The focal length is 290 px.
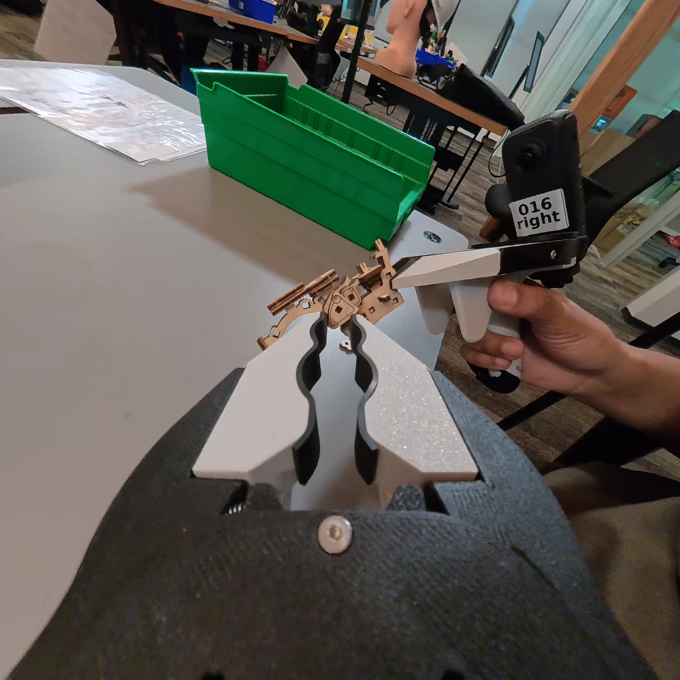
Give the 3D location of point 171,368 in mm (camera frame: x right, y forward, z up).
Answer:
(-121, 204, -20)

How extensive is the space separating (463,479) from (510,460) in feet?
0.04

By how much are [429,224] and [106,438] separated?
534mm

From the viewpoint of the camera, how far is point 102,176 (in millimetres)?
320

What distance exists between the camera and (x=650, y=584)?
14.9cm

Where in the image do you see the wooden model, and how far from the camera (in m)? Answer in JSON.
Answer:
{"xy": [340, 300], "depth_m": 0.152}

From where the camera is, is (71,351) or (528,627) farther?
(71,351)

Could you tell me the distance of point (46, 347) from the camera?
0.615 feet

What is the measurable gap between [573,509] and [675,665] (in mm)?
111

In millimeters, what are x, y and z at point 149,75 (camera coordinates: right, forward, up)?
(-384, 574, 533)

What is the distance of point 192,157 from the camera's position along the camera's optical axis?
41.2 centimetres

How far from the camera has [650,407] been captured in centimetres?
24.1

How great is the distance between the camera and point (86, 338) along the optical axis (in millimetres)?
199

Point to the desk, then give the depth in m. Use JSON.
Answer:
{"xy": [110, 276], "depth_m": 0.238}

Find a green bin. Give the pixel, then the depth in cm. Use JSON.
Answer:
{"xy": [305, 154], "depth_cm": 33.8}

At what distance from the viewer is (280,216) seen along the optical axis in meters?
0.38

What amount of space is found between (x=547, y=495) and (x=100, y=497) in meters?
0.20

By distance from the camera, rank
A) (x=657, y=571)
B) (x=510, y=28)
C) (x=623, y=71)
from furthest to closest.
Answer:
(x=510, y=28) → (x=623, y=71) → (x=657, y=571)

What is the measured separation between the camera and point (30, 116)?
35.3cm

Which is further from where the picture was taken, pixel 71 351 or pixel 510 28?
pixel 510 28
